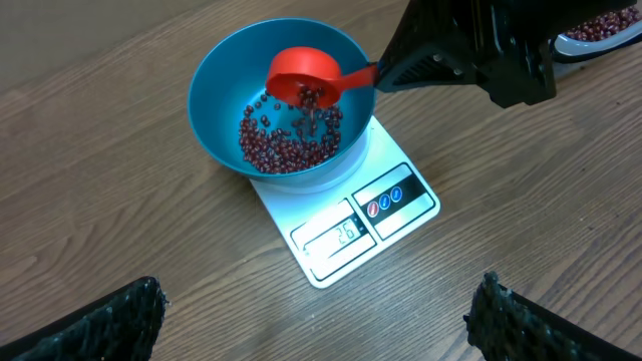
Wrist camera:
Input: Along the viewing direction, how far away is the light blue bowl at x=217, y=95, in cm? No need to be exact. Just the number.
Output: 32
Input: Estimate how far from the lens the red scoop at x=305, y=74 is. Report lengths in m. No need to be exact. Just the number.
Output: 0.25
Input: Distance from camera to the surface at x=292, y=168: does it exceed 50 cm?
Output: No
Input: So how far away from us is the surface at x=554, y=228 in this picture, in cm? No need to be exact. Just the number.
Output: 33
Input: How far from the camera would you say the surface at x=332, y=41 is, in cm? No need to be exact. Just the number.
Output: 32
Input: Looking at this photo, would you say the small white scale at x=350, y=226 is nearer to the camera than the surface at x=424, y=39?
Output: No
